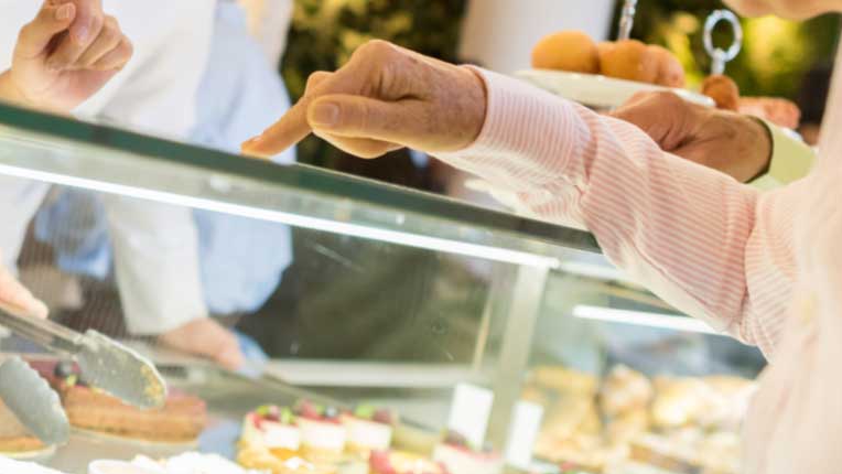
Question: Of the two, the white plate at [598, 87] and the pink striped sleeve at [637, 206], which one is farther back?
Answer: The white plate lies farther out.

